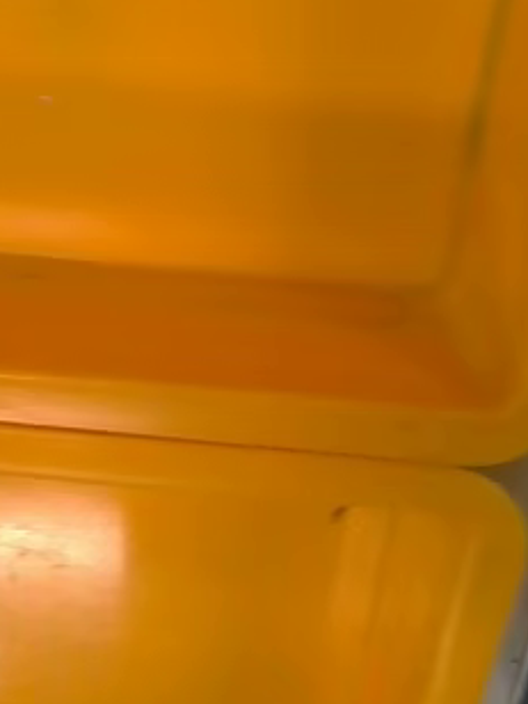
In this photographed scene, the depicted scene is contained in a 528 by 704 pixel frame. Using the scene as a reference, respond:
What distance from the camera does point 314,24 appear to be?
0.244 m

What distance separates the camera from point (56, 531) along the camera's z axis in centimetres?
31.9

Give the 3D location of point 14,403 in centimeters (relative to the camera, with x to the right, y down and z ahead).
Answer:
(-6.2, 1.3, 22.1)

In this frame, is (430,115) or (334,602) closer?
(430,115)

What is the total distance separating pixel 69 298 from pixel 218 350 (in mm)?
52

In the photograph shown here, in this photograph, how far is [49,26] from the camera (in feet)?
0.794

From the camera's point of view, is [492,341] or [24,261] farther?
[24,261]

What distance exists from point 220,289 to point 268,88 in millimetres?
61

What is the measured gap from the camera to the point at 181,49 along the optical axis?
0.246 meters

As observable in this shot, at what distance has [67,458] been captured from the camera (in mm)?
229

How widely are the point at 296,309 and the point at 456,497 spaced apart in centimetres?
7.1

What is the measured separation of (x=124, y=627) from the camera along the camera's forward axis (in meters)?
0.340

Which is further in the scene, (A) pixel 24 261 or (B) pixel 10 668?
(B) pixel 10 668

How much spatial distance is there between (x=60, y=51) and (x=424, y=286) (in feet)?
0.417

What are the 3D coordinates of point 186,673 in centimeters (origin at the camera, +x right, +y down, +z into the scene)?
(-3.0, 12.5, 35.0)

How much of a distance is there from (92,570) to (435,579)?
0.433ft

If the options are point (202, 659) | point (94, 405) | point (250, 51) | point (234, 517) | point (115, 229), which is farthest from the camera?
point (202, 659)

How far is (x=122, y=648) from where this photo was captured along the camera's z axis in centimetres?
34.4

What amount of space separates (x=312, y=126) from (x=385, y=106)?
0.021 m

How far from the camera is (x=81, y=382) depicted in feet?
0.718

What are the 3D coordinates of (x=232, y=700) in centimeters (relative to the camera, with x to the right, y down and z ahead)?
(-1.3, 13.8, 35.7)

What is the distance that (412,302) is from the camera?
0.904ft

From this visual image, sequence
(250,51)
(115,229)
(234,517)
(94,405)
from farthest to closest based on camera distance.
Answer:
(234,517) → (115,229) → (250,51) → (94,405)
